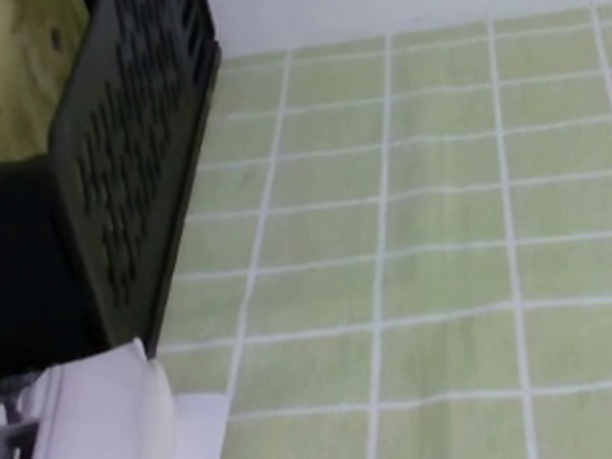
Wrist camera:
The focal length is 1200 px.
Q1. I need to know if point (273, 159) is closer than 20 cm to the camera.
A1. No

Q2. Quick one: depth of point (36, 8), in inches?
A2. 19.6 in

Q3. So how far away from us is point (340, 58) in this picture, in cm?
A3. 57.2 cm

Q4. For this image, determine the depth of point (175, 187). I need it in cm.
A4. 47.9 cm

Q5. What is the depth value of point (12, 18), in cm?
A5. 47.2 cm

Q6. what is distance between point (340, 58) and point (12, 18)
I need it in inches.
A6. 6.4 in

